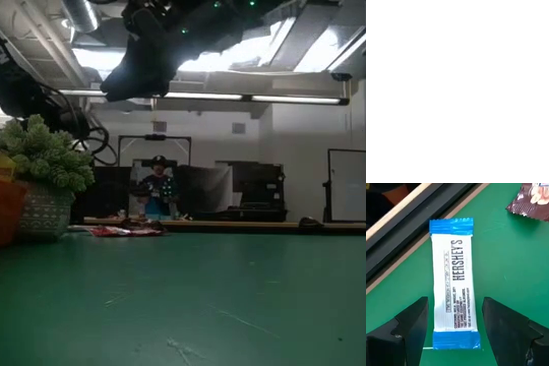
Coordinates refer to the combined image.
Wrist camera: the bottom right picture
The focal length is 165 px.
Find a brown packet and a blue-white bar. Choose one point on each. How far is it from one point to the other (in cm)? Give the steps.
Brown packet: at (541, 201), depth ~ 11.4 cm
Blue-white bar: at (454, 282), depth ~ 11.7 cm
Difference in the image plane ~ 8.3 cm
Depth difference = 11.7 - 11.4 = 0.3 cm
Straight-line distance = sqrt(difference in the image plane**2 + depth difference**2) = sqrt(8.3**2 + 0.3**2) = 8.3 cm
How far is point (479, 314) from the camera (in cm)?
12.2
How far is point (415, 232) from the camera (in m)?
0.124
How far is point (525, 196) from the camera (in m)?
0.123
